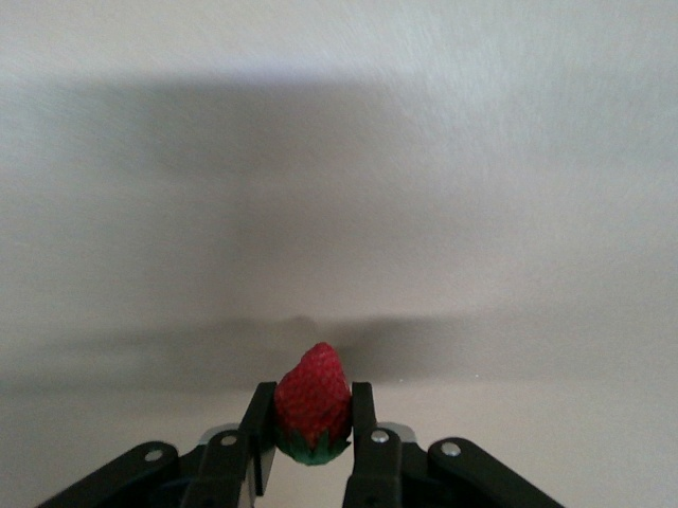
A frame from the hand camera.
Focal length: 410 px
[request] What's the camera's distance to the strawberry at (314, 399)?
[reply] ~5.3 in
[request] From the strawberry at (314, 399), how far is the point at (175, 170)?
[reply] ~3.7 in
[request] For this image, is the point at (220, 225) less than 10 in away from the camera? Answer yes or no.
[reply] yes
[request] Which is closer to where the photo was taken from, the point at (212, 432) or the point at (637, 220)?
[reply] the point at (637, 220)
